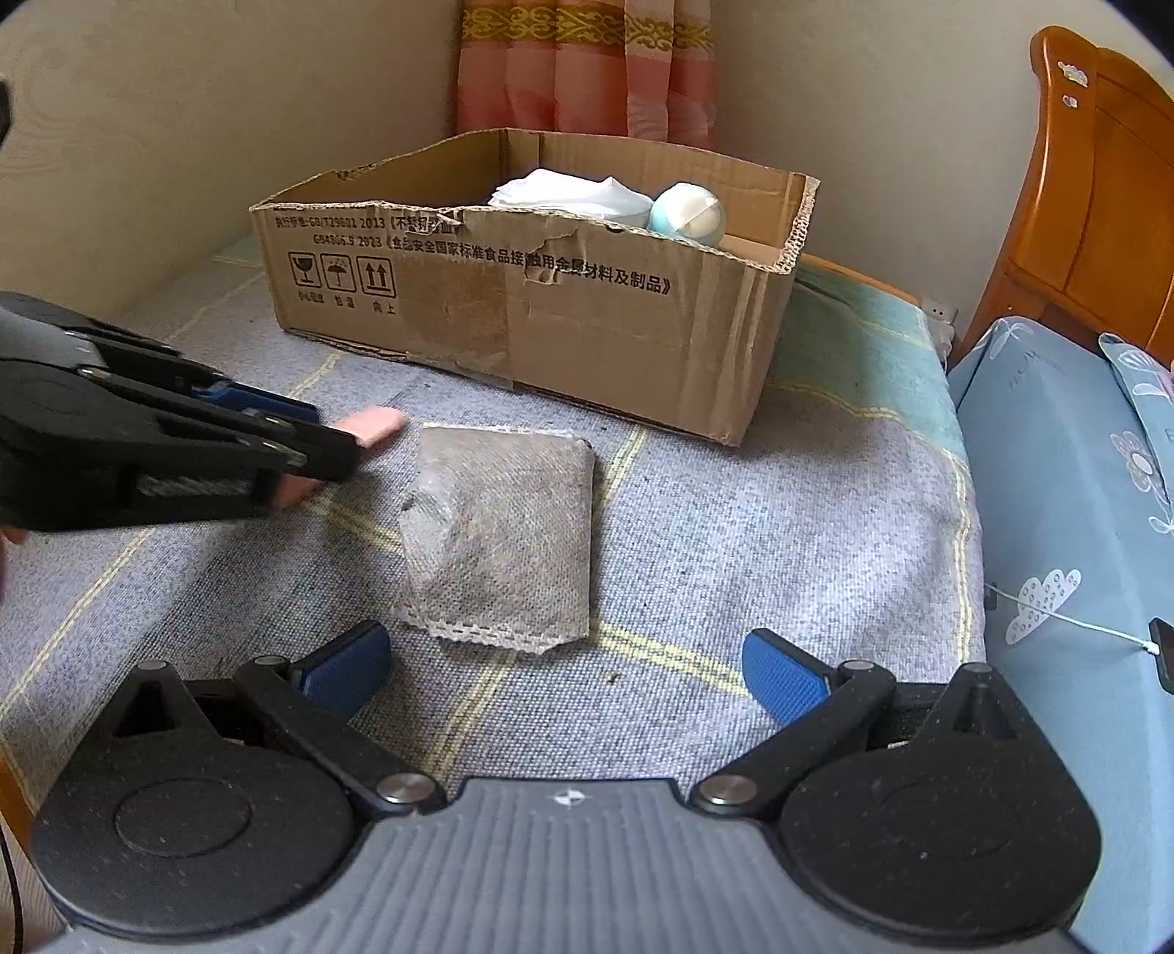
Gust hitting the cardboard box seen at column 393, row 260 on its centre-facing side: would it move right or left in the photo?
Left
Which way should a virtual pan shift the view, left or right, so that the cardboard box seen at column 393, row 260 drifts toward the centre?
Left
